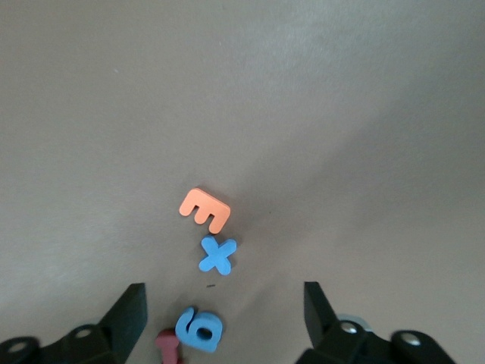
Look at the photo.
[INFO] camera-to-dark red letter at (168, 345) distance: 8 inches
